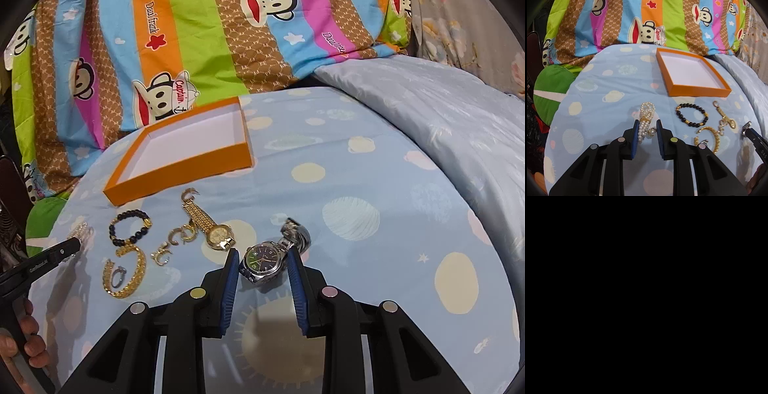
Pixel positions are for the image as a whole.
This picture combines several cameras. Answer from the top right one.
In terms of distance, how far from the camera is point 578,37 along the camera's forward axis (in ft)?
1.029

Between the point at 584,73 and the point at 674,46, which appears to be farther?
the point at 674,46

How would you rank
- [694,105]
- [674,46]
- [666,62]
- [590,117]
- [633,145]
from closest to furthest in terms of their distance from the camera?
[633,145] < [590,117] < [694,105] < [666,62] < [674,46]

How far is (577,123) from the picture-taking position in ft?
0.421

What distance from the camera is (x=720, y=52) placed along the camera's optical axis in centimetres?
45.0

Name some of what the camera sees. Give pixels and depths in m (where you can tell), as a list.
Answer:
- orange box (700, 90): 0.182 m
- black bead bracelet (692, 115)
- pearl bracelet (646, 120)

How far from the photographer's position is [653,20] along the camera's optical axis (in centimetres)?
38.5

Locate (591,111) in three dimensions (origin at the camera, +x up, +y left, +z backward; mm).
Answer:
(-25, 104, -148)

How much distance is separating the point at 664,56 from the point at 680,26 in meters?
0.317

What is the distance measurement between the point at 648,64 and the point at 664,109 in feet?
0.518

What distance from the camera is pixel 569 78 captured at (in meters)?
0.311

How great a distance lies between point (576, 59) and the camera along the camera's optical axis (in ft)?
1.182

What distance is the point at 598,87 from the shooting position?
0.188 metres

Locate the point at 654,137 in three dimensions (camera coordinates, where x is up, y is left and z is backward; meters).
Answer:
(-0.060, -0.011, -0.134)

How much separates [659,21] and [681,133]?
0.554 meters

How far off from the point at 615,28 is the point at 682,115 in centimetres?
54.4

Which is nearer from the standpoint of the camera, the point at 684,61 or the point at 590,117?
the point at 590,117

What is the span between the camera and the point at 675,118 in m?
0.159
